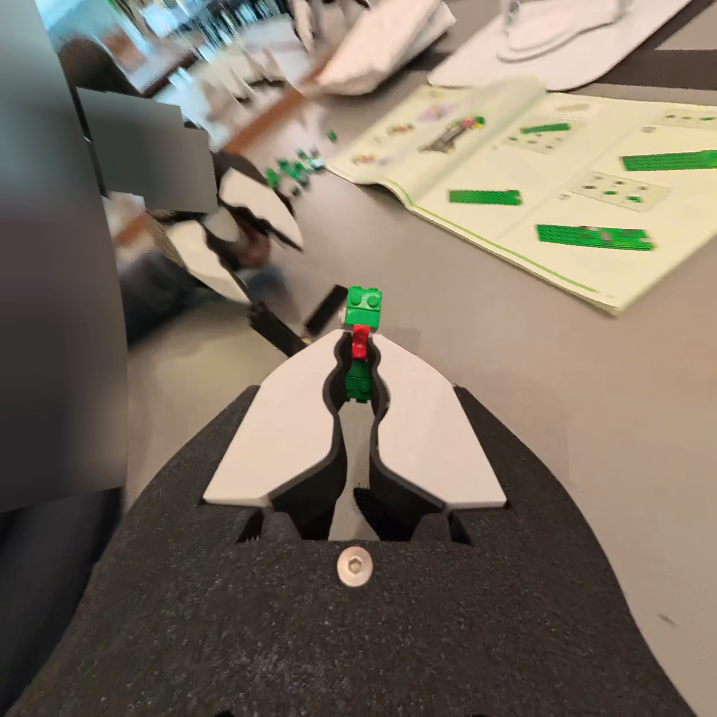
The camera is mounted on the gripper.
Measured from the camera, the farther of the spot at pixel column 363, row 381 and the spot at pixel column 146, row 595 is the spot at pixel column 363, row 381.
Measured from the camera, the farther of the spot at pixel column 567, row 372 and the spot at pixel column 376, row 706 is the spot at pixel column 567, row 372.
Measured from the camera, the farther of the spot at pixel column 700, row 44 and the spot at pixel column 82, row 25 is the spot at pixel column 82, row 25.
